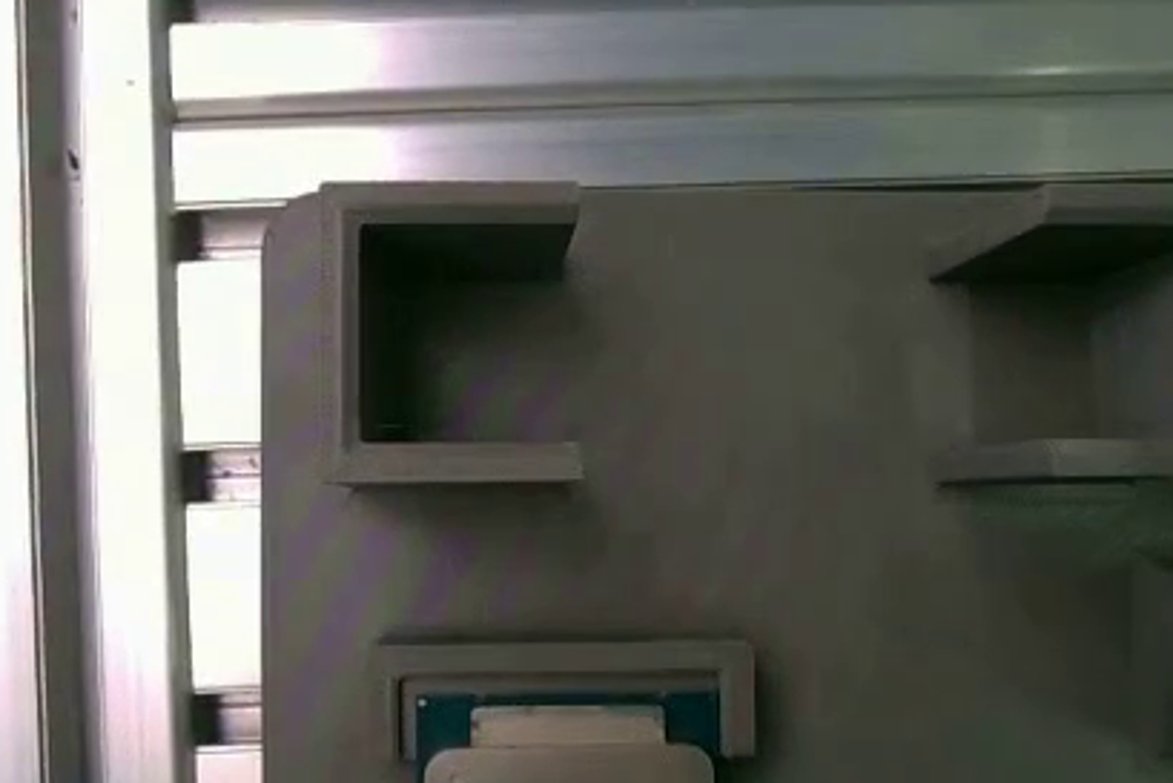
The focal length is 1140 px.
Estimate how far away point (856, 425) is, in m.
0.185
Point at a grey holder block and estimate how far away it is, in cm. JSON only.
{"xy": [1131, 311], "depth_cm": 17.3}
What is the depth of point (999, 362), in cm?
18.5
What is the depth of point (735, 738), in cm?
16.9
